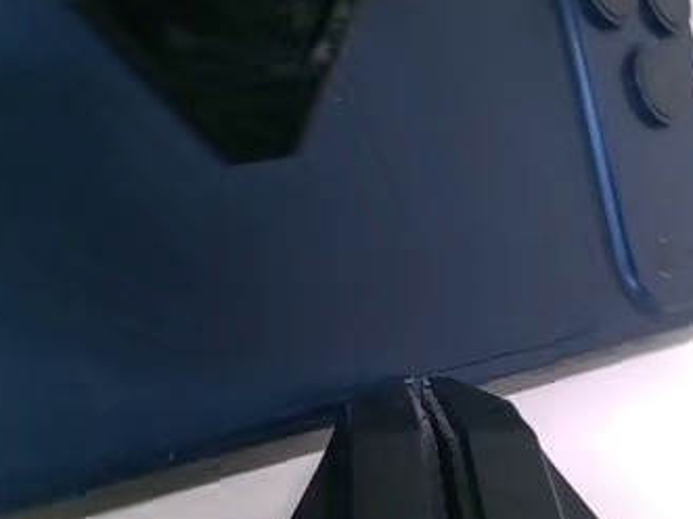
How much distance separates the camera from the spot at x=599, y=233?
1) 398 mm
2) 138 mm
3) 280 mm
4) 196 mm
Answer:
2)
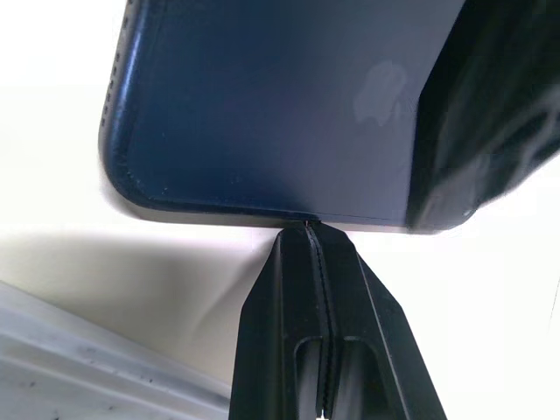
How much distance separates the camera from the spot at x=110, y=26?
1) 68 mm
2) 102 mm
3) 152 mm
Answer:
1)
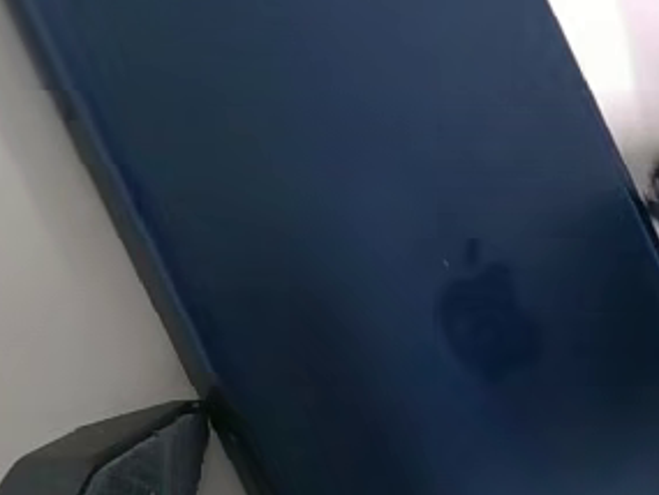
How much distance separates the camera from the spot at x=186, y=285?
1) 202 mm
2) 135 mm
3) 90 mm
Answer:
3)
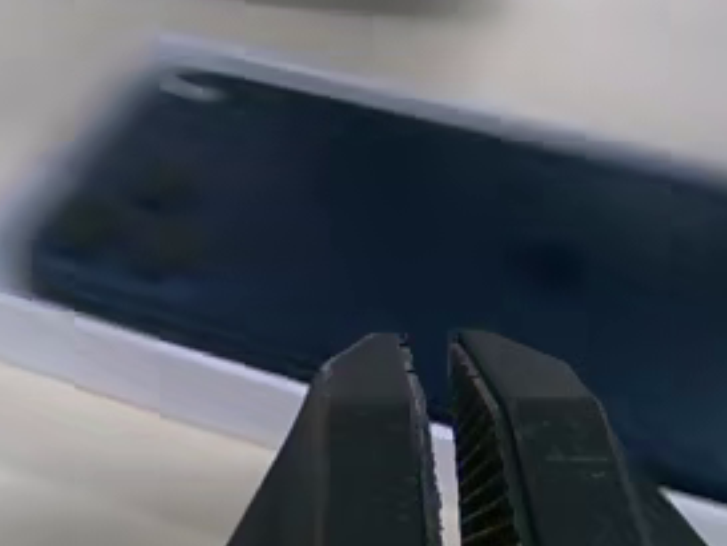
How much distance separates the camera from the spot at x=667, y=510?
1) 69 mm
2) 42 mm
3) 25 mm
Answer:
1)
